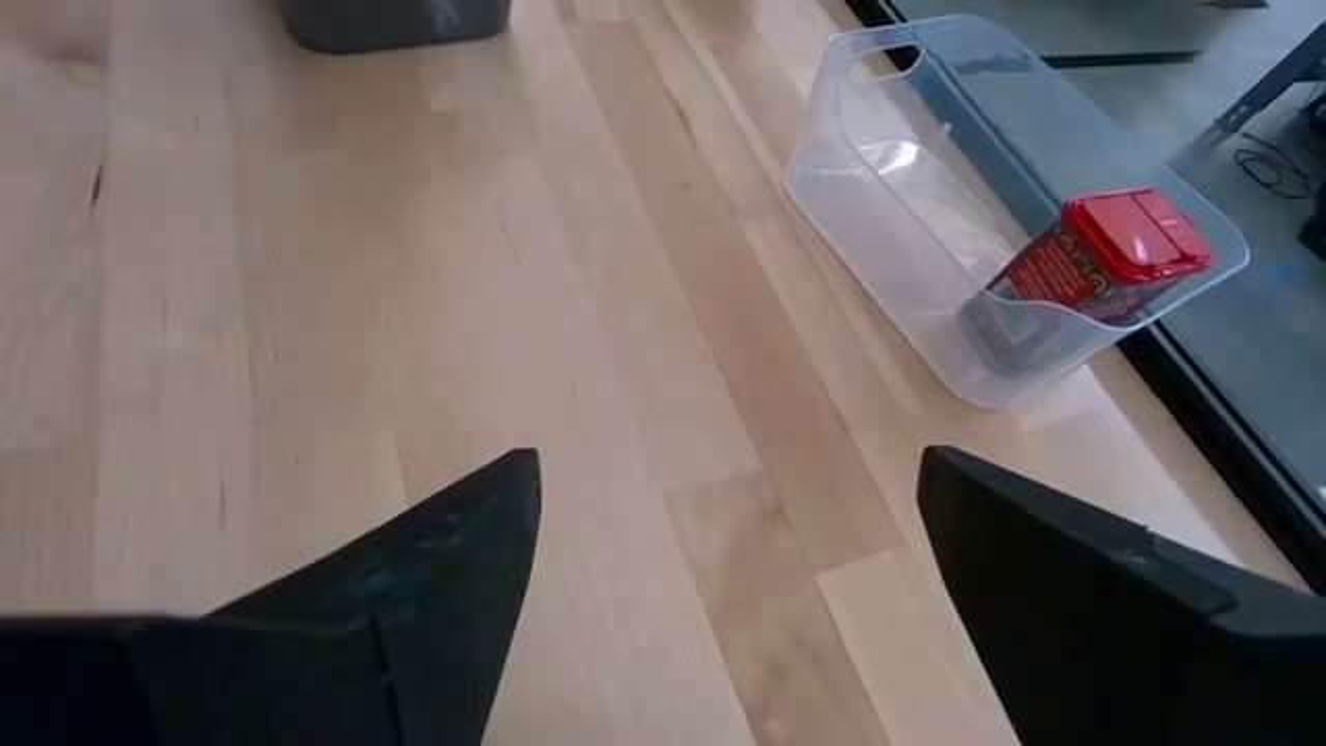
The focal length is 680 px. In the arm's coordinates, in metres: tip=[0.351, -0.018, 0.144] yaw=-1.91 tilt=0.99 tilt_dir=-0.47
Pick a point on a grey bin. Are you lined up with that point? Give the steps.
Grey bin: at (324, 32)
Going straight down, the gripper lands at: (610, 682)
Gap right in the picture ~ -0.170 m
Gap up in the picture ~ 0.302 m
Picture right, in the arm's axes = (cos(yaw), sin(yaw)) = (cos(-1.91), sin(-1.91)) = (-0.333, -0.943)
Picture up, in the arm's axes = (-sin(yaw), cos(yaw)) = (0.943, -0.333)
Move = gap right * picture right + gap up * picture up = -0.170 * (-0.333, -0.943) + 0.302 * (0.943, -0.333) = (0.341, 0.060) m
New position = tip + move = (0.351, -0.018) + (0.341, 0.060) = (0.692, 0.042) m
Length of the move = sqrt(0.341**2 + 0.060**2) = 0.346 m
Lined up (within 0.02 m)? 0.346 >= 0.02, so no
